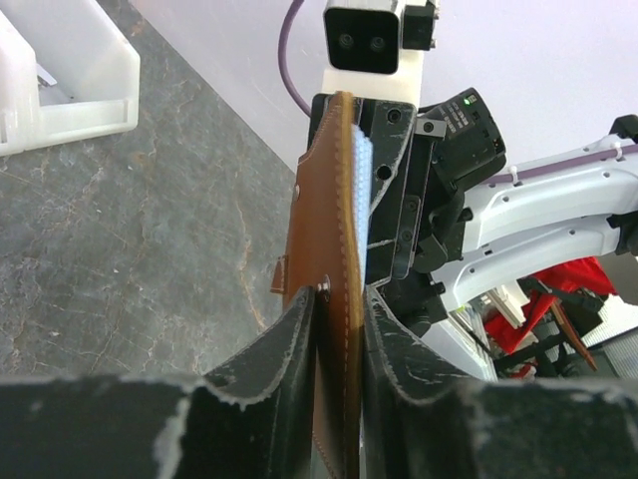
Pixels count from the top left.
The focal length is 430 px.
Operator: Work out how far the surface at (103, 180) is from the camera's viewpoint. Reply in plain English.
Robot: 0.393 metres or so.
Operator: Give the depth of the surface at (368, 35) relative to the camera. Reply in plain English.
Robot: Depth: 0.235 metres.
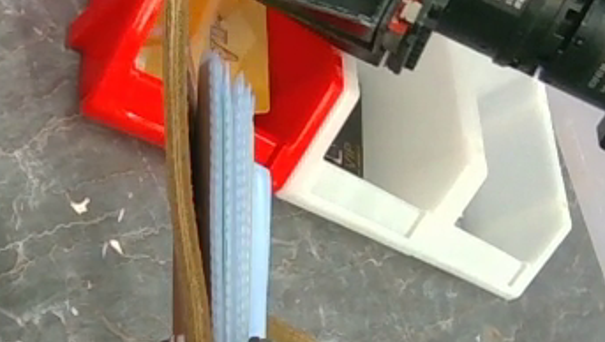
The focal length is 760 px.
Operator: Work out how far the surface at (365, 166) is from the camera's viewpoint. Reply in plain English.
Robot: 0.534 metres or so.
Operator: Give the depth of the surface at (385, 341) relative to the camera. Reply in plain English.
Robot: Depth: 0.478 metres.
